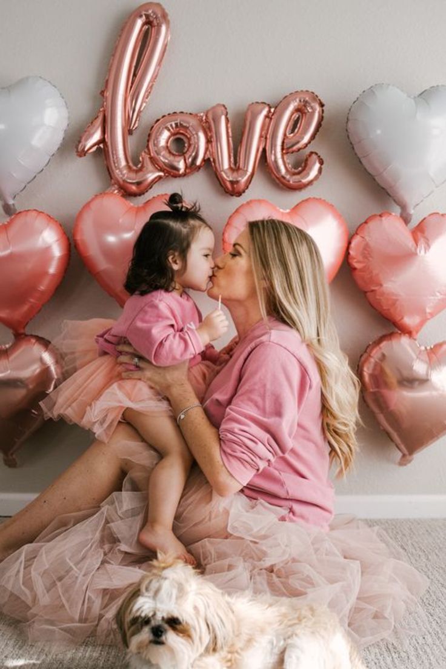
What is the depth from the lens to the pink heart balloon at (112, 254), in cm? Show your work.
Edge pixels: (167, 194), (118, 304)
True size across the line of sight ≈ 37.1 cm
Size in pixels = √((167 − 118)² + (304 − 194)²) = 120 px
Focal length ≈ 680 px
Distance = focal length × true size ÷ size in pixels = 680 × 37.1 ÷ 120 = 210.2 cm
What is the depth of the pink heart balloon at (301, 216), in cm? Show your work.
Edge pixels: (230, 215), (346, 250)
True size across the line of sight ≈ 37.7 cm
Size in pixels = √((346 − 230)² + (250 − 215)²) = 121 px
Distance = focal length × true size ÷ size in pixels = 680 × 37.7 ÷ 121 = 211.9 cm
